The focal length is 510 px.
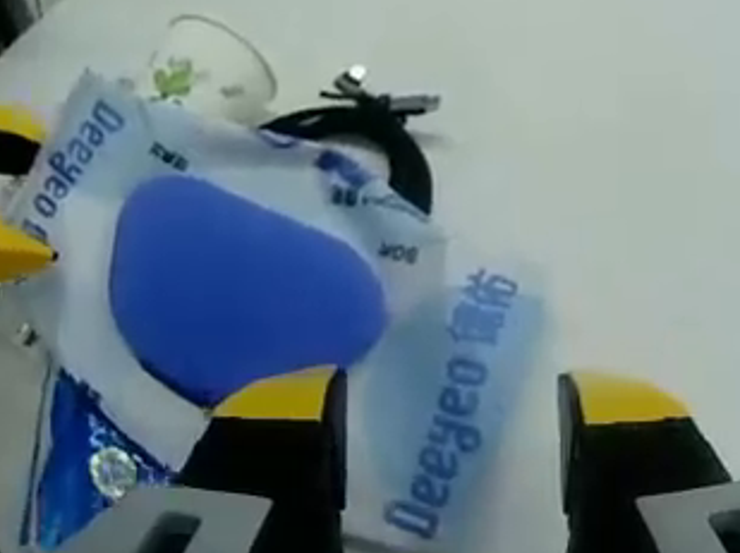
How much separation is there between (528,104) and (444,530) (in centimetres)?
19.6

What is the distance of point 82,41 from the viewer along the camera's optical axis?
40.8 centimetres

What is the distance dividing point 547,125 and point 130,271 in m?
0.19

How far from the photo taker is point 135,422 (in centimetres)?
15.9

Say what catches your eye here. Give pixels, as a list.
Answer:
- black cable [362, 128]

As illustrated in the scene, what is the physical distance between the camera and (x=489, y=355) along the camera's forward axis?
0.15 m

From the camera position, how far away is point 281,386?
0.361 feet

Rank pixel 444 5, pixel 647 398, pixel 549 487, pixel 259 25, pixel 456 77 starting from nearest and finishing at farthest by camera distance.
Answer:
pixel 647 398
pixel 549 487
pixel 456 77
pixel 444 5
pixel 259 25

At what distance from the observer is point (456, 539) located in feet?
0.42

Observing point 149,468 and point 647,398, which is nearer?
point 647,398

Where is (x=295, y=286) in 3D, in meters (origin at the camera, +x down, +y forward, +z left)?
(0.004, 0.170, 0.025)

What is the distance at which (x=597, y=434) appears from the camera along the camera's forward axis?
86 millimetres

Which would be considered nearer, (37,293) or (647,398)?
(647,398)

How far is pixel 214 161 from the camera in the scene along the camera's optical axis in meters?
0.20

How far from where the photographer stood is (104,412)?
0.526 feet

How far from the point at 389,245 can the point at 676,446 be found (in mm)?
118

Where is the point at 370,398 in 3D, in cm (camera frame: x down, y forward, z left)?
(3.9, 15.7, 0.1)

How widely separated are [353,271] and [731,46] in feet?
0.83
